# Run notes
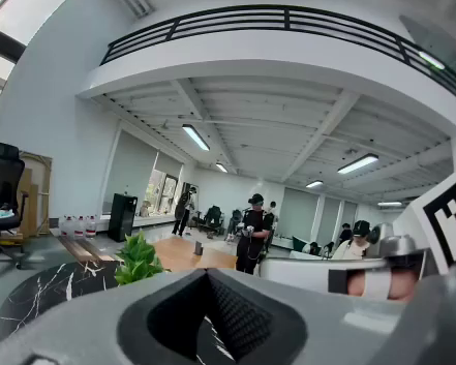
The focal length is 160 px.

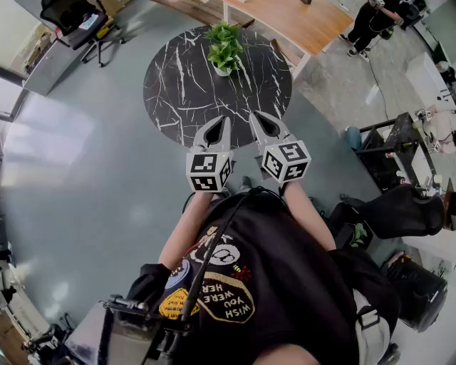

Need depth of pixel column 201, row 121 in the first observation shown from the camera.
2.49 m.
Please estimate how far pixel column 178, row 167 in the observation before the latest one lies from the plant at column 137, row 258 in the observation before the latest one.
4.65 m.
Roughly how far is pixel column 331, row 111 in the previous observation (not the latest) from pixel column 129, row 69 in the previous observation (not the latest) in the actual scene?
2.56 m.
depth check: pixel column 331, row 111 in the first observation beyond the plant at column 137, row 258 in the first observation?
Yes.
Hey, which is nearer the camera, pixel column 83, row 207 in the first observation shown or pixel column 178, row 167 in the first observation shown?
Pixel column 83, row 207 in the first observation shown.
